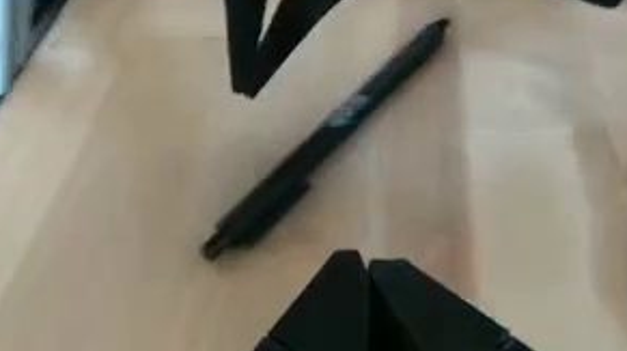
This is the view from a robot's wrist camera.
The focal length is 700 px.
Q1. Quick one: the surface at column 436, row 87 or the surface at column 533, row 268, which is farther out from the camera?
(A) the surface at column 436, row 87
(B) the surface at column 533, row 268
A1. (A)

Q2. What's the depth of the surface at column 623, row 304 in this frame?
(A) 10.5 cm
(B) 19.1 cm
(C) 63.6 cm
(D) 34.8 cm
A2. (B)

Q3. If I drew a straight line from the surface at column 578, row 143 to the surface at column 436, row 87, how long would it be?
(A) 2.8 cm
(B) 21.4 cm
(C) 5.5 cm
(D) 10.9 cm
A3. (C)

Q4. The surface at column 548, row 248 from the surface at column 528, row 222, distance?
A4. 1.1 cm

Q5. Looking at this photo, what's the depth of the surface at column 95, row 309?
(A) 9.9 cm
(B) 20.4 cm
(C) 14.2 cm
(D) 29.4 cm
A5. (B)

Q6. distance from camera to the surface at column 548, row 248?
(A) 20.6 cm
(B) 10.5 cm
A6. (A)

